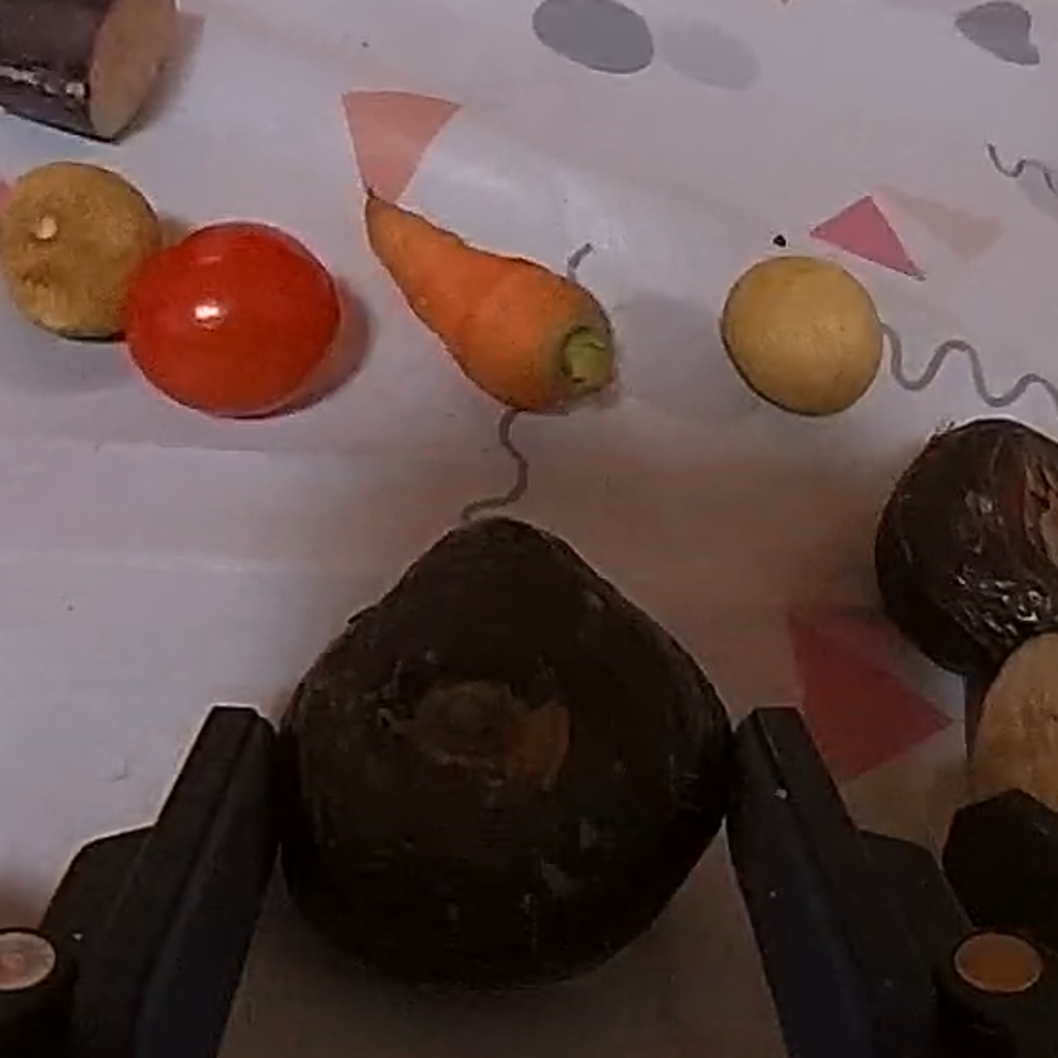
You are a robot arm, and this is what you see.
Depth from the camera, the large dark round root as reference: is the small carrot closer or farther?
farther
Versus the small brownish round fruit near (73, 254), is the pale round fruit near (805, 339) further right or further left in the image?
right
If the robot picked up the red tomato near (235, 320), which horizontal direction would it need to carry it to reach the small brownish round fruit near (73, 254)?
left
